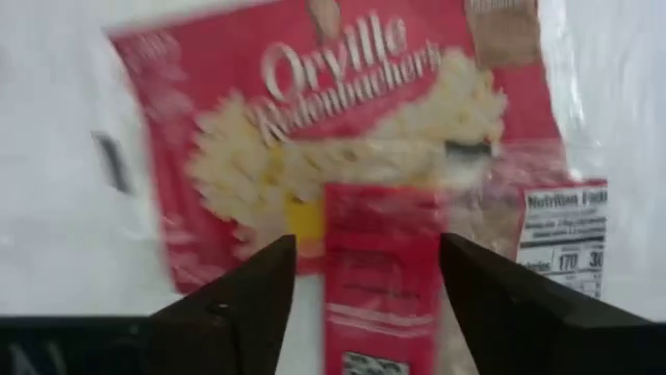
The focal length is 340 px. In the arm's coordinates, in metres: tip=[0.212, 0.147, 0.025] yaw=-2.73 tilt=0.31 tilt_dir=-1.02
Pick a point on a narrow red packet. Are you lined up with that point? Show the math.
Narrow red packet: at (381, 272)
Going straight down, the gripper lands at: (366, 244)
Gap right in the picture ~ 0.005 m
Gap up in the picture ~ -0.009 m
Picture right, in the arm's axes = (cos(yaw), sin(yaw)) = (cos(-2.73), sin(-2.73)) = (-0.916, -0.400)
Picture up, in the arm's axes = (-sin(yaw), cos(yaw)) = (0.400, -0.916)
Move = gap right * picture right + gap up * picture up = 0.005 * (-0.916, -0.400) + (-0.009) * (0.400, -0.916) = (-0.008, 0.006) m
Target = tip + move = (0.212, 0.147) + (-0.008, 0.006) = (0.204, 0.153) m
Length of the move = sqrt((-0.008)**2 + 0.006**2) = 0.010 m
Lined up (within 0.02 m)? 0.010 < 0.02, so yes
